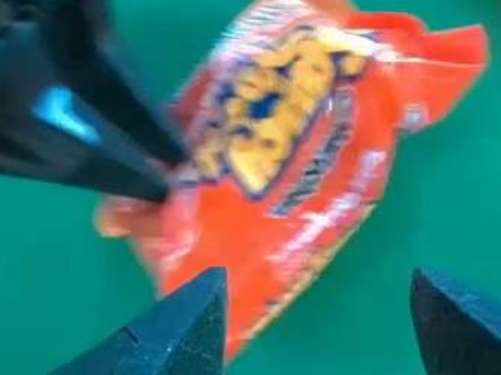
[request] What is the forward (approach-axis) distance from the jaw tips to the red Maruchan packet seen at (325, 77)? Tell me briefly.
[reply] Around 0.075 m forward.
[request] How much higher or lower than the tool line is the red Maruchan packet seen at (325, 77), as seen by the wrist camera? Tell me briefly.
[reply] 0.040 m up relative to the gripper axis.
